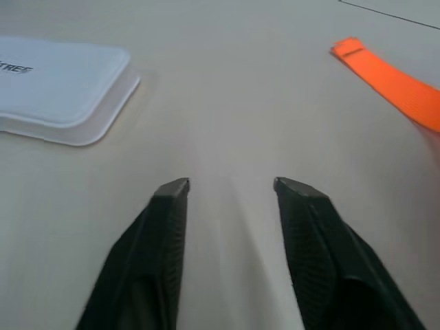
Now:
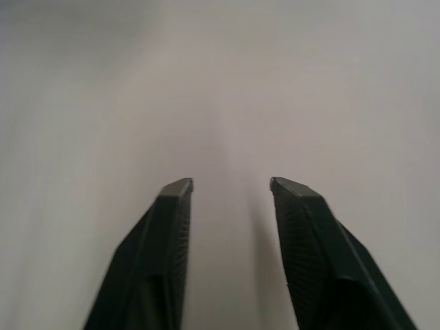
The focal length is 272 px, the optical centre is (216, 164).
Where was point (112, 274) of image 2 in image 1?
on the gripper
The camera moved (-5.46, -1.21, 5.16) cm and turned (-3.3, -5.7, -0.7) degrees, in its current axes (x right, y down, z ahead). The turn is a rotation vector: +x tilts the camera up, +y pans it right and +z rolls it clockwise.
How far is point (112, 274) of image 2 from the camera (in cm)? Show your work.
Match in image 1: it moves with the camera, so can't triangulate
Estimated depth: about 6.1 cm
